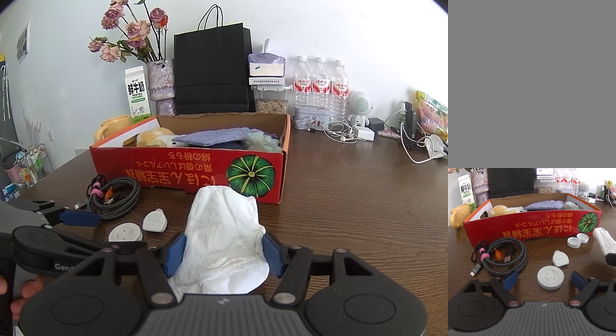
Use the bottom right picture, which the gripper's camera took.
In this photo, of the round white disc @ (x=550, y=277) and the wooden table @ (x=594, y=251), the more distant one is the wooden table.
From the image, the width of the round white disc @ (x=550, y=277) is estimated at 0.040 metres.
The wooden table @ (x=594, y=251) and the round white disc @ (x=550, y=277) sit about 0.122 metres from each other.
